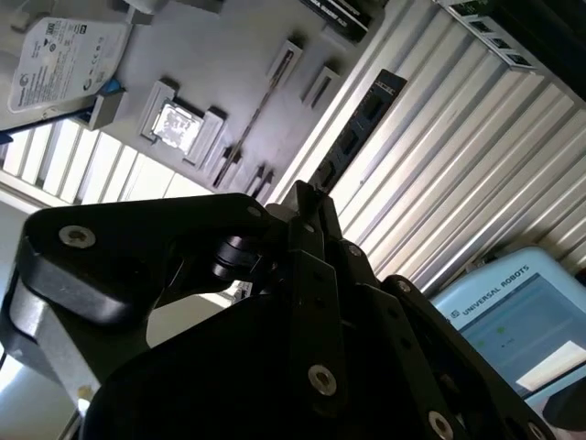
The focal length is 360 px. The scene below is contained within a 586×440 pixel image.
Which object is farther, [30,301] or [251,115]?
[251,115]

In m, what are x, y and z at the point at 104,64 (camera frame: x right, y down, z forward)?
(-0.143, -0.119, 0.275)

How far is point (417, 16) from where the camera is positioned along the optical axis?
0.952 ft

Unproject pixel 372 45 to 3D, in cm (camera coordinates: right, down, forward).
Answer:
(6.7, -14.6, 30.1)

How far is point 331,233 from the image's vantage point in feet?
0.434

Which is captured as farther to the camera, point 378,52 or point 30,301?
point 378,52

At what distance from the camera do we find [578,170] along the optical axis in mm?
346

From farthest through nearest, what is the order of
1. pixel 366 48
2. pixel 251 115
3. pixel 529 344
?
pixel 529 344 → pixel 251 115 → pixel 366 48

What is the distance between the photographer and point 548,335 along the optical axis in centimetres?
40.1

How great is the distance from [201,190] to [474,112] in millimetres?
267

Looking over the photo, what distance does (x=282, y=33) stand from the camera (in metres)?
0.292

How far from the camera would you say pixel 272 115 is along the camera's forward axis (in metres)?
0.323

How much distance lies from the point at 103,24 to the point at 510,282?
41.7 cm

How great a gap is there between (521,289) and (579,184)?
4.60 inches

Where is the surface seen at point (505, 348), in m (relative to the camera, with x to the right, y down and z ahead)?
(0.244, 0.148, 0.409)

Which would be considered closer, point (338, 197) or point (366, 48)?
point (366, 48)

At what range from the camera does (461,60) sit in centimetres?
30.5

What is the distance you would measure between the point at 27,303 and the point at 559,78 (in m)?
0.242

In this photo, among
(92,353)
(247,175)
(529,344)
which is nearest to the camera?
(92,353)

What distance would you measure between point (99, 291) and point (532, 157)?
1.277 feet

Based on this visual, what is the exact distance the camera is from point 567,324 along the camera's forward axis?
0.393 meters

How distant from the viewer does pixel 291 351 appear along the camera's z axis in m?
0.065

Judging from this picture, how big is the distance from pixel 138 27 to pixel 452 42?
258 mm
